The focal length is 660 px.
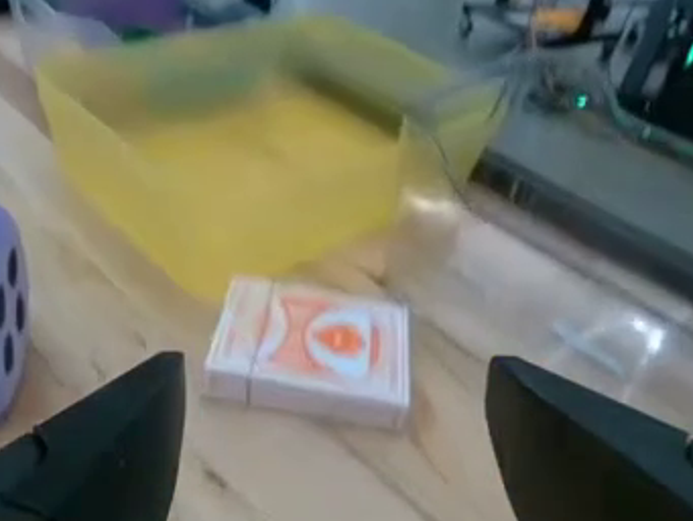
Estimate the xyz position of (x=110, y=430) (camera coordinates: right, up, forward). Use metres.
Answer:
(-0.027, -0.019, 0.073)

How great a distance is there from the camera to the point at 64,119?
0.368m

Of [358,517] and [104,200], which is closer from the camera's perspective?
[358,517]

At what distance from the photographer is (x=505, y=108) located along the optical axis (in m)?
0.443

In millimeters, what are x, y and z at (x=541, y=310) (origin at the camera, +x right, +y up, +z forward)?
(110, -28, 391)

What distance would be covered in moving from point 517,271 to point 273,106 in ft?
0.789

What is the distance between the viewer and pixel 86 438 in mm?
71

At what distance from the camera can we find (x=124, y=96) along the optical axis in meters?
0.438

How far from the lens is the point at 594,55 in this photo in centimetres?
337.8

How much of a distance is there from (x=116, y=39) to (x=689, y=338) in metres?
0.398

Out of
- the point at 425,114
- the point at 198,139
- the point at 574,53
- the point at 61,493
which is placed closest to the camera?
the point at 61,493

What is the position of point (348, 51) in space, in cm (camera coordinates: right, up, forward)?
(0.0, 16.5, 52.9)

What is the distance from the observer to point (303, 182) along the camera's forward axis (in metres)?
0.330

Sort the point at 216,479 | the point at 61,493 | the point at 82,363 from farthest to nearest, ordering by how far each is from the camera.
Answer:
the point at 82,363 > the point at 216,479 > the point at 61,493

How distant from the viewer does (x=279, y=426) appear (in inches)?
11.43

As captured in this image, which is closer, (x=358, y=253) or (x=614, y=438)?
(x=614, y=438)

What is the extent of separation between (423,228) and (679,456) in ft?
1.187

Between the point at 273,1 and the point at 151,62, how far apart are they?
21.8 cm

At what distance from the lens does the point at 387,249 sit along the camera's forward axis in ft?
1.341

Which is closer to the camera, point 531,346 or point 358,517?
point 358,517

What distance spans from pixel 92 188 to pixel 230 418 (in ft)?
0.589

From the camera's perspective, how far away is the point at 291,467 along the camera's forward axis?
0.901ft

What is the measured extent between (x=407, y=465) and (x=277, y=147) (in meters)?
0.271
